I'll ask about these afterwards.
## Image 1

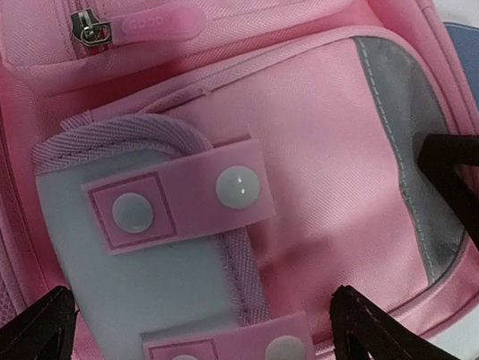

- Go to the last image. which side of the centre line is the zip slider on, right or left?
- left
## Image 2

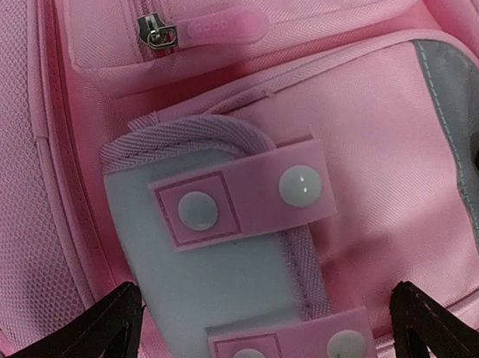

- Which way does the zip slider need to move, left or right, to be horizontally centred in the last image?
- right
